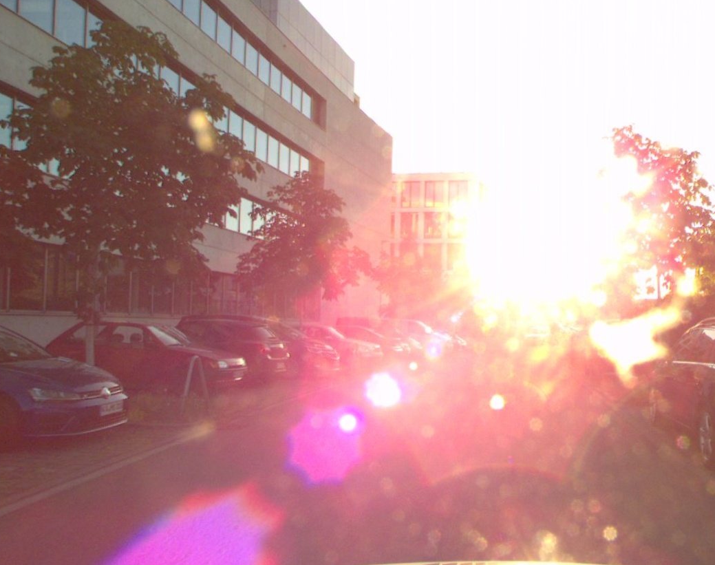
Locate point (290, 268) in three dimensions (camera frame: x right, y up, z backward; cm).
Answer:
(-195, 40, -2175)

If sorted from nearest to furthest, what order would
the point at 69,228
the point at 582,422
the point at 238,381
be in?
the point at 582,422, the point at 69,228, the point at 238,381

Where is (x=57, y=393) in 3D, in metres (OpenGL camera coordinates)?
(-3.34, -1.28, -8.28)

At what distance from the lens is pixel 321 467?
706cm

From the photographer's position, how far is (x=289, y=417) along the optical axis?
427 inches

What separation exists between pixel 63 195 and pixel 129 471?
218 inches

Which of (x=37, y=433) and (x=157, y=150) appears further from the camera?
(x=157, y=150)

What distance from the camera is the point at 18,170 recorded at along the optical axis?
10.9 metres

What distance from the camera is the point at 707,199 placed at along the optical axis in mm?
11961

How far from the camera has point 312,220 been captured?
791 inches

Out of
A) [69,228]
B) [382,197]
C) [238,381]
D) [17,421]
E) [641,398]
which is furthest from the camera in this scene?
[382,197]

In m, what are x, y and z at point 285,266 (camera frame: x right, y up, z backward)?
(-2.10, 0.47, -21.75)

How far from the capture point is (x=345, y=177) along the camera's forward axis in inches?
1626

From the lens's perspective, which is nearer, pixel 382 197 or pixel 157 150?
pixel 157 150

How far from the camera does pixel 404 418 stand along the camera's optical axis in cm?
1039

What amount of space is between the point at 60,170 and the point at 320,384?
808 centimetres

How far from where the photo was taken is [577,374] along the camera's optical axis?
1858cm

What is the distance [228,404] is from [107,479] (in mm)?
4903

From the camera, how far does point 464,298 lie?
45.2 m

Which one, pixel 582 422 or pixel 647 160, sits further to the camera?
pixel 647 160

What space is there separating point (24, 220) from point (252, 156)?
3.41m

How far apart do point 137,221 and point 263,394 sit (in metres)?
4.69

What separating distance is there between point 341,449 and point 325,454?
34 cm
